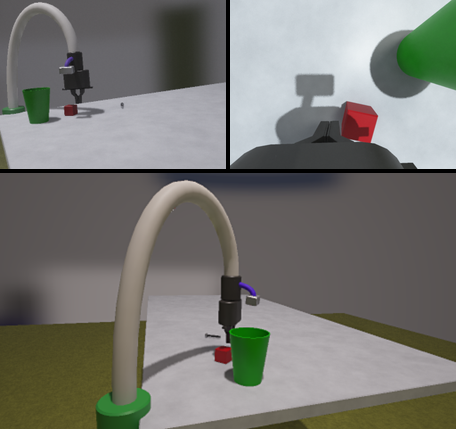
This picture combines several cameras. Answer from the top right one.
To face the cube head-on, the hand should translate 3.3cm right and 0.3cm up.
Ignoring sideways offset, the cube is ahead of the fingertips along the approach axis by 0.6cm.
